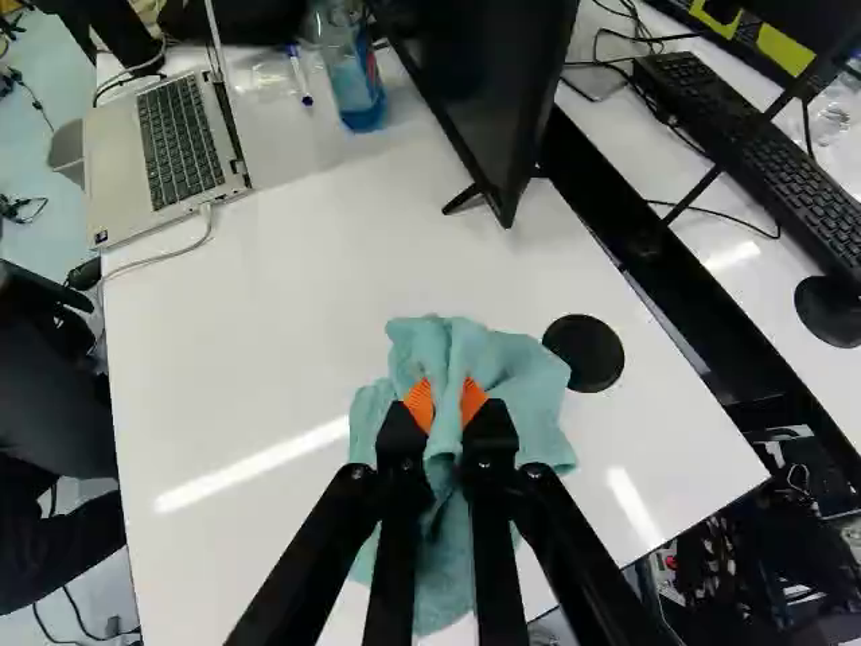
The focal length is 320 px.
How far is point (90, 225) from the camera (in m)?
0.425
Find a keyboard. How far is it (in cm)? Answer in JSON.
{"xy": [183, 167], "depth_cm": 45.6}
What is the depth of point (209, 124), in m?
0.484
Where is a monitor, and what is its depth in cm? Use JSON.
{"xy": [482, 59], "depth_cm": 26.9}
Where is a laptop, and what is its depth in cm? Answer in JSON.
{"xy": [163, 151], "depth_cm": 46.7}
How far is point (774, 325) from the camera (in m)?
0.353
